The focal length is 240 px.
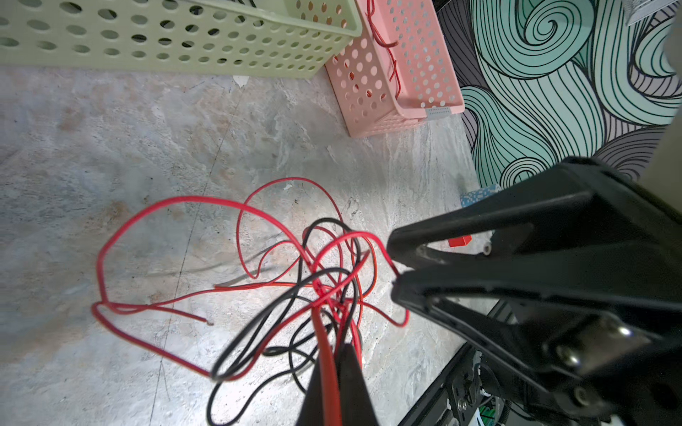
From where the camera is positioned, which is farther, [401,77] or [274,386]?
[401,77]

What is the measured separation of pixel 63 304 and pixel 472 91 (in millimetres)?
799

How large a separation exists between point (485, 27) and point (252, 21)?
2.177 feet

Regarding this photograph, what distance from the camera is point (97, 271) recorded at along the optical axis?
0.154m

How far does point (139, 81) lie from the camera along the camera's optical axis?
0.612ft

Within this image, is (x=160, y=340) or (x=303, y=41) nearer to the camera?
(x=160, y=340)

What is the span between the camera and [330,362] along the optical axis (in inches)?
2.93

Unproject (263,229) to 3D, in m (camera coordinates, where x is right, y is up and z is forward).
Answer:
(-0.069, -0.011, 0.228)

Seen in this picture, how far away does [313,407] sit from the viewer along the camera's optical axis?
0.211 ft

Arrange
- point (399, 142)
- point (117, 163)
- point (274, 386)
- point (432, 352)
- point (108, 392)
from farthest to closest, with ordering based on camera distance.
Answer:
point (399, 142)
point (432, 352)
point (274, 386)
point (117, 163)
point (108, 392)

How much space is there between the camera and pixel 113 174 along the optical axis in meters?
0.168

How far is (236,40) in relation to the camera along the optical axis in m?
0.188

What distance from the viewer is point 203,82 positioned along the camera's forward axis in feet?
0.711

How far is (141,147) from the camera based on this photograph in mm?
181

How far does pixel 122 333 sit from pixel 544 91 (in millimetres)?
779

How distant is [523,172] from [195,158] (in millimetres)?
688

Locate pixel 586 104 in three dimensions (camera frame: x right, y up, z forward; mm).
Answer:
(508, 216, 485)

